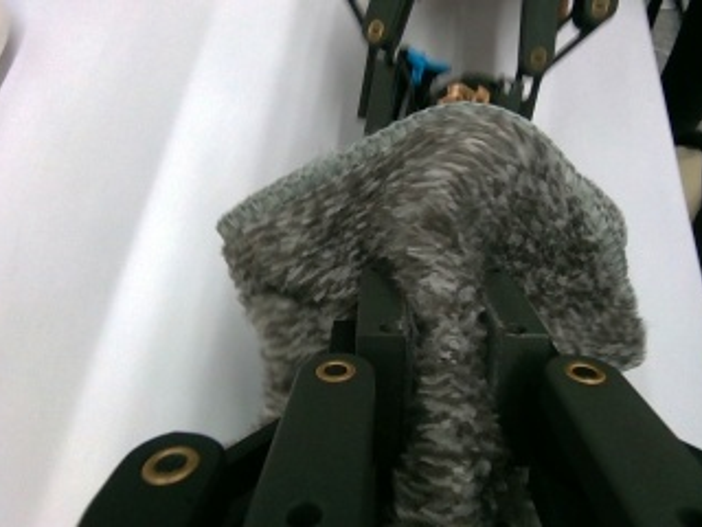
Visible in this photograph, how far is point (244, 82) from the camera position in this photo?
230 mm

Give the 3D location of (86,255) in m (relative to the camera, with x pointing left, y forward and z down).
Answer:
(0.105, 0.199, -0.003)

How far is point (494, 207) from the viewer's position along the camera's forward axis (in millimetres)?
91

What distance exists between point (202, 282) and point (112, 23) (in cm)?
15.2

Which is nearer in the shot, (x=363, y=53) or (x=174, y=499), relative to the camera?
(x=174, y=499)

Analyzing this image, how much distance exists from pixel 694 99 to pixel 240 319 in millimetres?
444

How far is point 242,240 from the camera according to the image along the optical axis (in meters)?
0.10

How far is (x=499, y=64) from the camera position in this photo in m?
0.23

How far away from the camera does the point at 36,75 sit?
235mm

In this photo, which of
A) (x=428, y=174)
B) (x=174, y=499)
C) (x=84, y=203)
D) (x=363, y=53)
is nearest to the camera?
(x=174, y=499)

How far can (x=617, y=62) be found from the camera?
0.744 feet

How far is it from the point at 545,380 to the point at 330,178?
2.16 inches

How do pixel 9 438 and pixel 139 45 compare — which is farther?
pixel 139 45

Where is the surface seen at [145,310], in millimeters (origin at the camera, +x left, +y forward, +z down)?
(78, 189, 18)

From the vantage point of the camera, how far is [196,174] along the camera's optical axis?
0.21 metres

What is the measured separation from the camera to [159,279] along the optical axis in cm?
19.4

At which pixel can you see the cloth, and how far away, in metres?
(439, 207), 0.088 metres

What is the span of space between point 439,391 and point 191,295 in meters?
0.14
